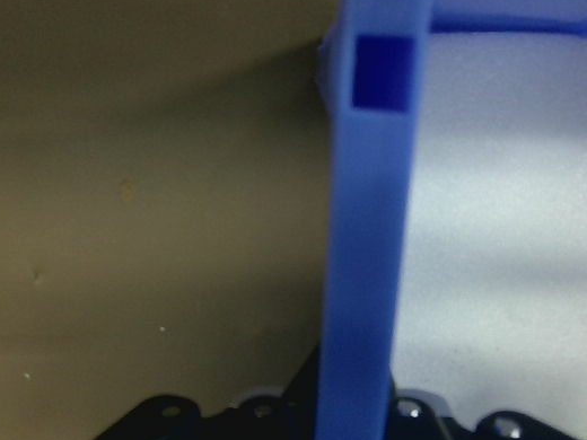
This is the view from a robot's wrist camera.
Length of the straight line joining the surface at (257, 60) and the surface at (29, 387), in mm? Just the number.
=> 189
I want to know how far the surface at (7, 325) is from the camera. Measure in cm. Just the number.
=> 25
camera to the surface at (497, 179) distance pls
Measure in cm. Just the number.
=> 21
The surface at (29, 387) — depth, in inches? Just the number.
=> 10
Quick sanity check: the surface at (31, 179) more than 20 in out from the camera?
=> no
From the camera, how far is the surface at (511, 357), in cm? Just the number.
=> 23
